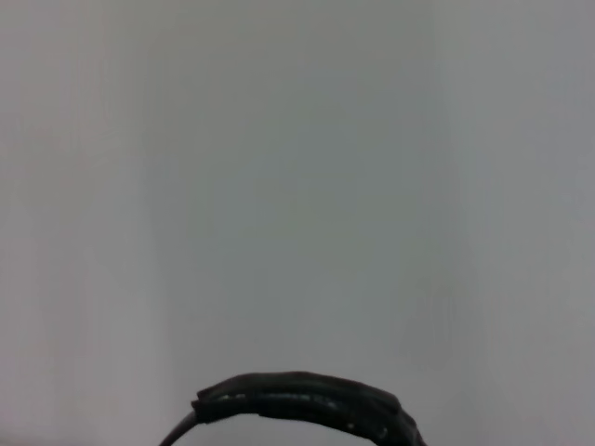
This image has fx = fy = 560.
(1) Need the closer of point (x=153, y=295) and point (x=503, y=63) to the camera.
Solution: point (x=503, y=63)
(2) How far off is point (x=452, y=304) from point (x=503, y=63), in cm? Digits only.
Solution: 14.8
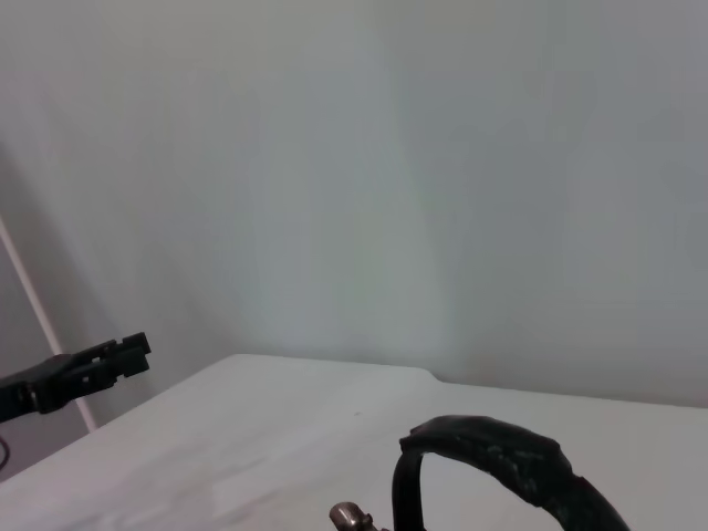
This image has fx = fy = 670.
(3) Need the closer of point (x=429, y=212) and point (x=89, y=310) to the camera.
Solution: point (x=429, y=212)
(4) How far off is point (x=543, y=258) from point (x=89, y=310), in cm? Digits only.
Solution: 106.0
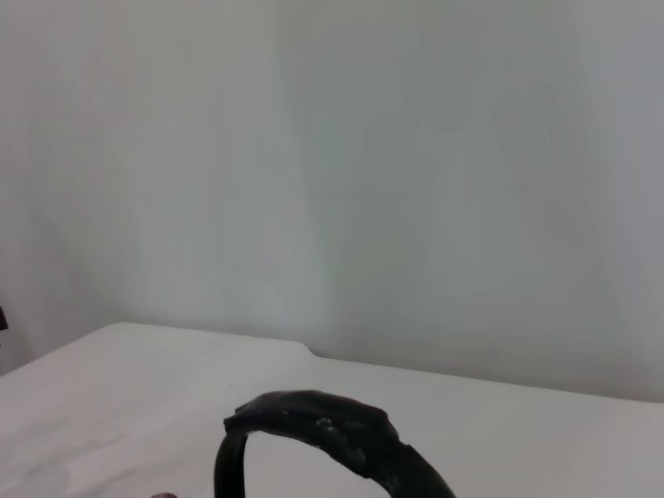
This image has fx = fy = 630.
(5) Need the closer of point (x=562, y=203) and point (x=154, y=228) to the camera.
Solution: point (x=562, y=203)
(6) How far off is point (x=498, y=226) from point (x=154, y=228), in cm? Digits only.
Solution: 46.5
